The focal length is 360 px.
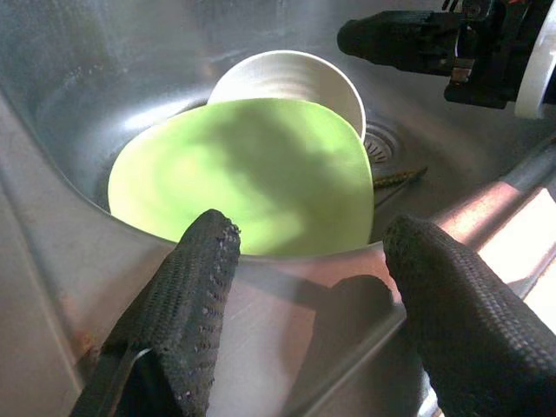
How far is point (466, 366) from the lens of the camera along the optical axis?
0.063 meters

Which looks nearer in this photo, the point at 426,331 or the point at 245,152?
the point at 426,331

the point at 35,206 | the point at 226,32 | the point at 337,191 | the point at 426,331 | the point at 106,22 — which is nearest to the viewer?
the point at 426,331

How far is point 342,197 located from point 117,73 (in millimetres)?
263

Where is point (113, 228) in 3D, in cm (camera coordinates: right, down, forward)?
(-5.4, 0.6, 11.2)

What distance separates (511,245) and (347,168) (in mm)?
126

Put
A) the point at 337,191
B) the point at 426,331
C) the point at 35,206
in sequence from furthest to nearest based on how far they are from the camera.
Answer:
1. the point at 337,191
2. the point at 35,206
3. the point at 426,331

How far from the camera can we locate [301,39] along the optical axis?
18.93 inches

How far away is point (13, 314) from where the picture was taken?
9.1 cm

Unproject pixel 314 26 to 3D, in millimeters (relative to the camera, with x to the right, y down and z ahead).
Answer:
(45, -251, 473)

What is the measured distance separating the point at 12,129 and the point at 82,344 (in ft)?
0.336

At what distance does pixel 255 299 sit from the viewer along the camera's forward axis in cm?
10.0

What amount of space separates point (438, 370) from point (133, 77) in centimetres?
37.9

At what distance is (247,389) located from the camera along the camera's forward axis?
8.4 centimetres

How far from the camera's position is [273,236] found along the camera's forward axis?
0.219m

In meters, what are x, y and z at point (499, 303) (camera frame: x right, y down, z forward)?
(0.039, 0.017, 0.062)

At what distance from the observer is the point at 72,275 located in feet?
0.326

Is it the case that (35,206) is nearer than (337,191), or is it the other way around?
(35,206)

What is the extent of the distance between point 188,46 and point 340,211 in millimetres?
285

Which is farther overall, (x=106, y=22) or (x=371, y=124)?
(x=371, y=124)

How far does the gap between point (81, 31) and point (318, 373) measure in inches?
13.15

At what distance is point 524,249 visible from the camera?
119mm

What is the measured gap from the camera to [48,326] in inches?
3.53
